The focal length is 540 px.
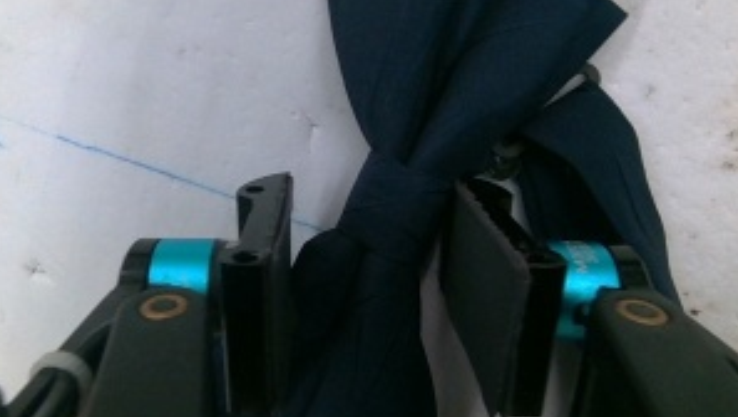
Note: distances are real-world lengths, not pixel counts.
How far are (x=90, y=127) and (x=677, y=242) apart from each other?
0.409ft

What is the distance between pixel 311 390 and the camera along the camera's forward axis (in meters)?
0.089

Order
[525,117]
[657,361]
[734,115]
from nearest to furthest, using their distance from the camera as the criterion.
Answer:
[657,361]
[525,117]
[734,115]

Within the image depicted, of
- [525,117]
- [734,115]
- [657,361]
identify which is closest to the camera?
[657,361]

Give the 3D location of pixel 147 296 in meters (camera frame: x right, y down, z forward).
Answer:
(-0.029, 0.012, 0.068)

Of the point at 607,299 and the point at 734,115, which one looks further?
the point at 734,115

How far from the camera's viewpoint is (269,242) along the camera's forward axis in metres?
0.073

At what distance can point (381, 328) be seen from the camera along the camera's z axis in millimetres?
87

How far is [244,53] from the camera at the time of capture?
11.0 centimetres

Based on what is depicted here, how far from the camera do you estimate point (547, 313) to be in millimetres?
72

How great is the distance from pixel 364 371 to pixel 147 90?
7.4cm

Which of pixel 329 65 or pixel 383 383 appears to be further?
pixel 329 65

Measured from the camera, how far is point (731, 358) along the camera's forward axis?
0.069 metres

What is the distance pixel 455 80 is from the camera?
83 mm

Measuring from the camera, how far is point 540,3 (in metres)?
0.080

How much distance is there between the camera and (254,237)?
0.243ft

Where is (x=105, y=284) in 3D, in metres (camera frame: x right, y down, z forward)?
(-0.062, 0.018, 0.122)

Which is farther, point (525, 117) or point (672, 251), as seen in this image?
point (672, 251)

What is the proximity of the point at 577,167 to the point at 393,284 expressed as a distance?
0.110ft

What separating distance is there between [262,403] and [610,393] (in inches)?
1.73

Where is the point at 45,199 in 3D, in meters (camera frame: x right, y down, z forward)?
(-0.076, -0.002, 0.119)

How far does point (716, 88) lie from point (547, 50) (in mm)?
46
